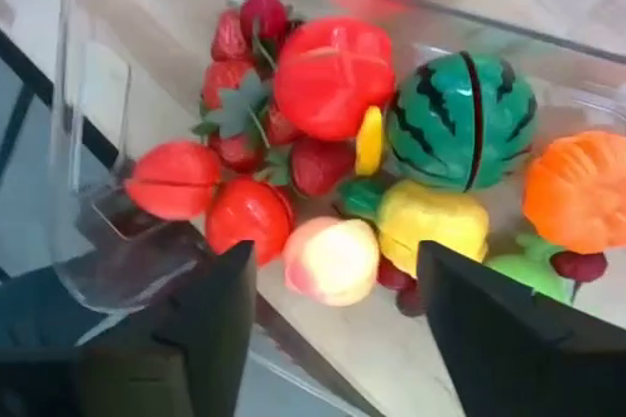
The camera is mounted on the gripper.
| required jaw opening for the small watermelon located at (462, 104) (metres) | 0.06 |
| the small watermelon located at (462, 104) camera depth (metres) | 0.16 |
